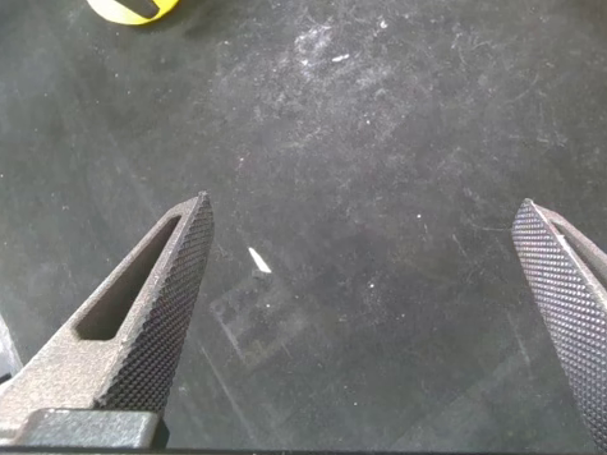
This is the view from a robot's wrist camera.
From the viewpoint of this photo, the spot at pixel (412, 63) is 27 centimeters away.
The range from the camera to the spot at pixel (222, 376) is 26 centimeters.
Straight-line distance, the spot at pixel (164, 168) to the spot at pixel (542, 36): 27 centimeters.
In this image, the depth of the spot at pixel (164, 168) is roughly 31 centimeters.
